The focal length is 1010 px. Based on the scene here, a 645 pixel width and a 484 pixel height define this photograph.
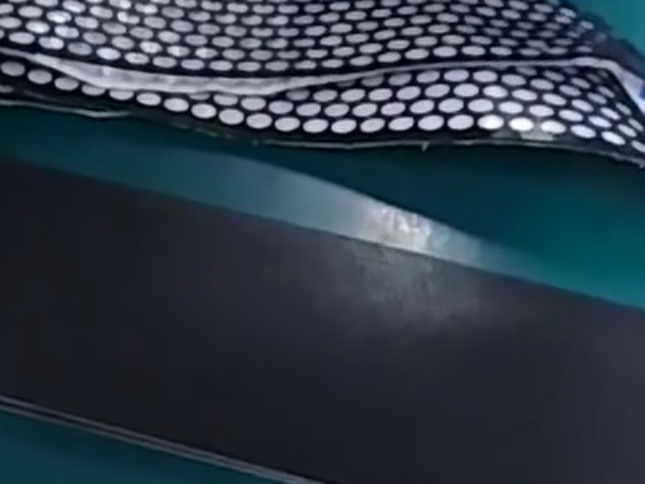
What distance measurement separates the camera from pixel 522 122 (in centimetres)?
39.3

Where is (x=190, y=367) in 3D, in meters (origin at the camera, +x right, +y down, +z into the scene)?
(-0.057, 0.054, 0.433)

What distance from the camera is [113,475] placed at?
0.31 metres

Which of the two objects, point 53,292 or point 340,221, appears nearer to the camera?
point 340,221

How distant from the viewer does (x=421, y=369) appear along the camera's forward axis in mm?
418

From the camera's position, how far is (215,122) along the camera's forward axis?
0.41 m

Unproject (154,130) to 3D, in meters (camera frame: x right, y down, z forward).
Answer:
(-0.068, -0.046, 0.411)

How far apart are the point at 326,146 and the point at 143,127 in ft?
0.25

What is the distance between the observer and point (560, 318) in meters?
0.38

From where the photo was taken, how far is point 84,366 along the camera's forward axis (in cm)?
44.3

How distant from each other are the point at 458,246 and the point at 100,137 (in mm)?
151

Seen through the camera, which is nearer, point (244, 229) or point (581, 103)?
point (244, 229)

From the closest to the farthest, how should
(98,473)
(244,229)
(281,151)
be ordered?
(98,473) < (244,229) < (281,151)

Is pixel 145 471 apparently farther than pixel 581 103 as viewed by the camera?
No

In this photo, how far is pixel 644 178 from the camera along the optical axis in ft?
1.28

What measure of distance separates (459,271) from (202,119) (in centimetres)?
12.3

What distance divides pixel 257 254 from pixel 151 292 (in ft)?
0.18

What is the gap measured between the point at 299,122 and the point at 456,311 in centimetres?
10.0

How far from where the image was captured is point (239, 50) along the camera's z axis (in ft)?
1.41

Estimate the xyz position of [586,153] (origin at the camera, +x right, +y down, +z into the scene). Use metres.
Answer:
(0.100, -0.034, 0.384)

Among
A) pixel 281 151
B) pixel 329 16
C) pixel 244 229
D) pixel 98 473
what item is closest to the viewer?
pixel 98 473

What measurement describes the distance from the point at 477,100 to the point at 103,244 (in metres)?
0.16

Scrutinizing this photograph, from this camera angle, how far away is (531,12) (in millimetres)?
456
